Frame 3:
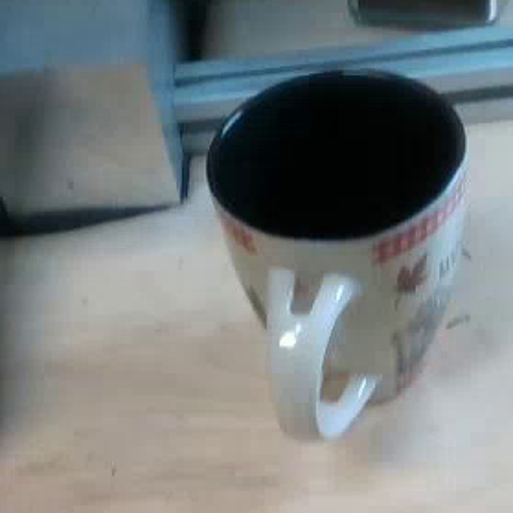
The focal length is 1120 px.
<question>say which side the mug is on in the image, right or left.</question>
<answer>right</answer>
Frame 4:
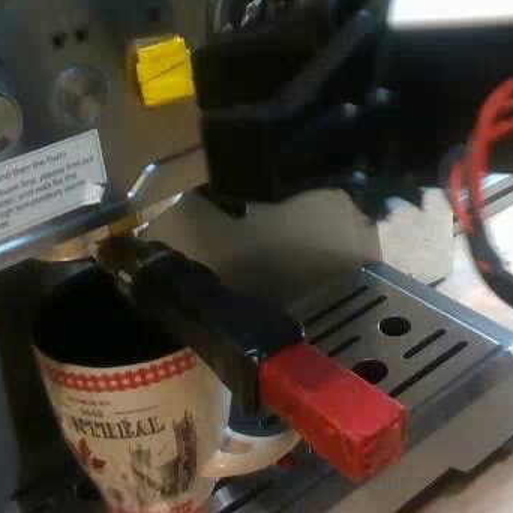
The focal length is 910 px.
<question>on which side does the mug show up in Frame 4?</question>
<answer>left</answer>
